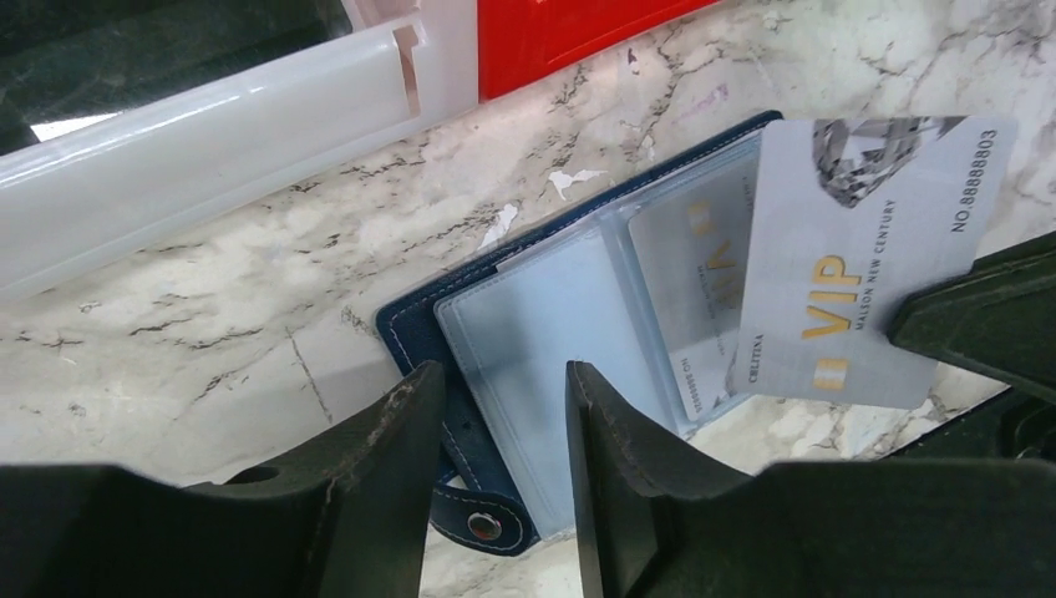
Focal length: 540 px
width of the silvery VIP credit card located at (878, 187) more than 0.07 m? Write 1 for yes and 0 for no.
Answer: 0
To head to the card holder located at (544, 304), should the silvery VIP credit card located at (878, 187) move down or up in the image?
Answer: down
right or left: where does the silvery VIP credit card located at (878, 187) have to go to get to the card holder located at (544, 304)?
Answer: left
